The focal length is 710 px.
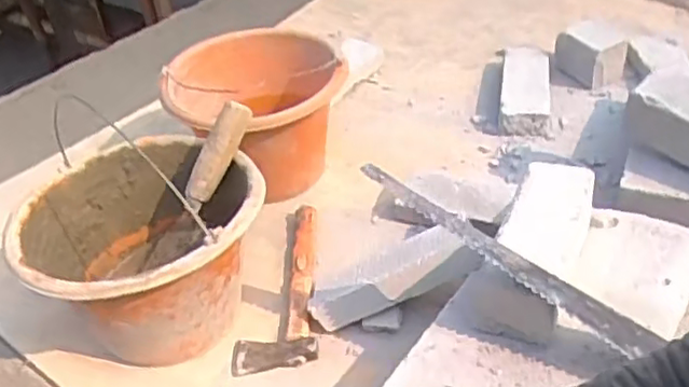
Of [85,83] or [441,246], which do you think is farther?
[85,83]

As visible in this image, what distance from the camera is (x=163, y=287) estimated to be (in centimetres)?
70.8

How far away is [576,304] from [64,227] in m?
0.568

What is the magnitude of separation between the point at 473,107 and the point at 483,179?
0.718 ft

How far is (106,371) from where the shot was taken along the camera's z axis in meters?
0.805

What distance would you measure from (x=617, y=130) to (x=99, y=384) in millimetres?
771

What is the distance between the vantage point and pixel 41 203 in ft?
2.662

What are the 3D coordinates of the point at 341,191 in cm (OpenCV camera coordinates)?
(-0.4, -0.3, 104.7)

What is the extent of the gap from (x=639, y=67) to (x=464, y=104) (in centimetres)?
33.9

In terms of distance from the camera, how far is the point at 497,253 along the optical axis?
2.091 feet

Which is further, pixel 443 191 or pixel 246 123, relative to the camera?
pixel 443 191

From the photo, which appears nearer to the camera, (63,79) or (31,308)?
(31,308)

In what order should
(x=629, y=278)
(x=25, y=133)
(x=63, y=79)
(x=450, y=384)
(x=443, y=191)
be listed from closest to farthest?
(x=450, y=384) < (x=629, y=278) < (x=443, y=191) < (x=25, y=133) < (x=63, y=79)

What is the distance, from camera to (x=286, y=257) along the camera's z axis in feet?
3.108

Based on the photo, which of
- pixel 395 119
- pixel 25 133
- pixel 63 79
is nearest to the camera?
pixel 395 119

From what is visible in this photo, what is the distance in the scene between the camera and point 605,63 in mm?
1206

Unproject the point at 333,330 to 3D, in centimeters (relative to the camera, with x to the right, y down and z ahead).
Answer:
(-1.1, 15.5, 80.9)

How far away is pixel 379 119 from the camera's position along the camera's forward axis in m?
1.192

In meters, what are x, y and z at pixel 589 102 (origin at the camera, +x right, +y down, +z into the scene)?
(0.422, -0.156, 1.203)

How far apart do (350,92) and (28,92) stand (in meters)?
0.656

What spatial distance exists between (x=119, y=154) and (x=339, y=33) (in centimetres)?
76.6

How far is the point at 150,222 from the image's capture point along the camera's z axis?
90.5cm

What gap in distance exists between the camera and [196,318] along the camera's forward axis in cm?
76.6
